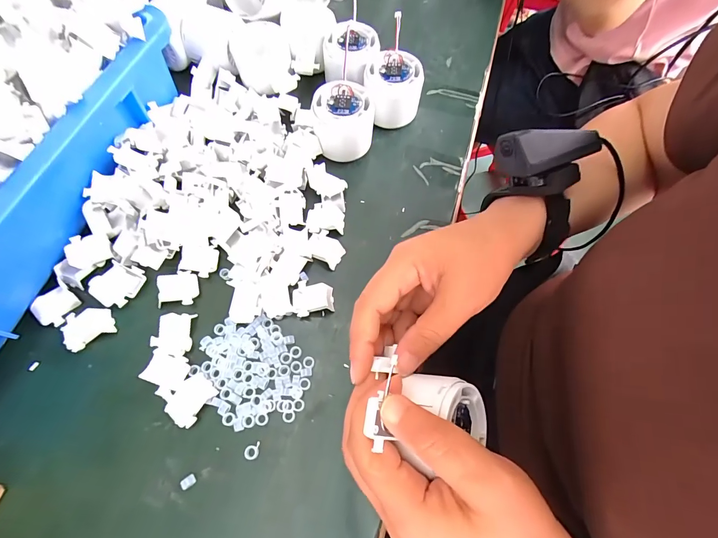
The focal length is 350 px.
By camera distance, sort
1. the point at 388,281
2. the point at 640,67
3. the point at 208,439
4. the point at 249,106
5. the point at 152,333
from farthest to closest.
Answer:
the point at 640,67
the point at 249,106
the point at 152,333
the point at 208,439
the point at 388,281

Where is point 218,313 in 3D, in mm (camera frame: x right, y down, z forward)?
(-114, 37, 281)

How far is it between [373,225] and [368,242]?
0.019 metres

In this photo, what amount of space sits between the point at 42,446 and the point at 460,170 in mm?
410

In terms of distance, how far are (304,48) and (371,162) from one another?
15.2 centimetres

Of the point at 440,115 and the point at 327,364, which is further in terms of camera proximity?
the point at 440,115

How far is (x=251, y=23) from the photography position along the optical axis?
36.9cm

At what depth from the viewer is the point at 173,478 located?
0.780ft

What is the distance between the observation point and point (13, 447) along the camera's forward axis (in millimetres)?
241

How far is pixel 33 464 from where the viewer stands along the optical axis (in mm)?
237

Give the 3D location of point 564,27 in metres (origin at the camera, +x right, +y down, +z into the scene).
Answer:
(0.364, -0.427, 0.612)

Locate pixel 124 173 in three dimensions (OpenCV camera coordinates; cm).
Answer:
(-20.0, -8.1, 29.6)

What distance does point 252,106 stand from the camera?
1.160 feet

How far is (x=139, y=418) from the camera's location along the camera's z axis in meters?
0.252

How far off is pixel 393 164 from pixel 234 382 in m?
0.251

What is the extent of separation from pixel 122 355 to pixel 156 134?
7.88 inches

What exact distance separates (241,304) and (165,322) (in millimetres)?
59

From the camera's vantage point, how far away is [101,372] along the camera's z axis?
0.866 feet

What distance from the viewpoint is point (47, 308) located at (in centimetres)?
27.3

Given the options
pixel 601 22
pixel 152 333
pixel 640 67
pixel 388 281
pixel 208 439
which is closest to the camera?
pixel 388 281

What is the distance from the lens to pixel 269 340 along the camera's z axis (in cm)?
27.3

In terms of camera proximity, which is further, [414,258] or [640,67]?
[640,67]

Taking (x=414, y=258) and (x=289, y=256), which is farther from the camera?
(x=289, y=256)
